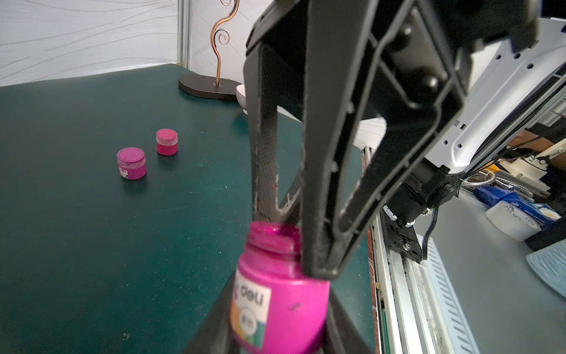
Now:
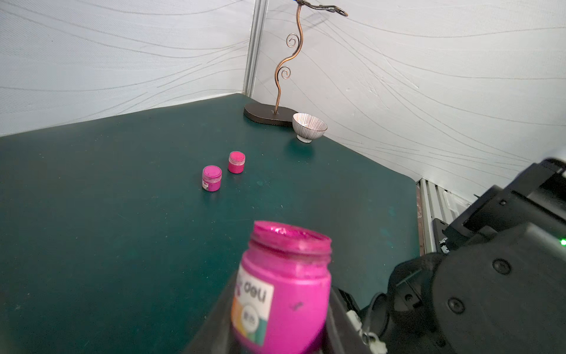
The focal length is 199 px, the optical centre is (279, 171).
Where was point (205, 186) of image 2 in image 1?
[124, 173]
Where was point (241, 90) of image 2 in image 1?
[176, 60]
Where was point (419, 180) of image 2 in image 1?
[364, 148]
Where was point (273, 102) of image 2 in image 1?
[214, 73]
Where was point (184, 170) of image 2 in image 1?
[93, 156]
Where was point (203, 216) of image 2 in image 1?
[121, 211]
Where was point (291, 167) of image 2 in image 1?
[237, 144]
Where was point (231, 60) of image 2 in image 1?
[156, 21]
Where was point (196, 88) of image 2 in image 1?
[110, 54]
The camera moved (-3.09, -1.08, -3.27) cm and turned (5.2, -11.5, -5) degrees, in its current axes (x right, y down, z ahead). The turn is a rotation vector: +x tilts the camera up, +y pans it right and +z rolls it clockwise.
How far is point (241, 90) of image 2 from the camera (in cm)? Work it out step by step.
Same point in image 1: (176, 60)
Lens distortion: small, but non-square pixels can throw off triangulation
Depth ~ 84.2 cm
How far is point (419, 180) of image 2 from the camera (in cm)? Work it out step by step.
Same point in image 1: (364, 148)
Lens distortion: small
Without the rotation = (364, 148) rotated by (-5.2, 11.5, 5) degrees = (417, 175)
Shift in y = 175 - 180 = -5 px, too small to triangulate
Depth ~ 65.9 cm
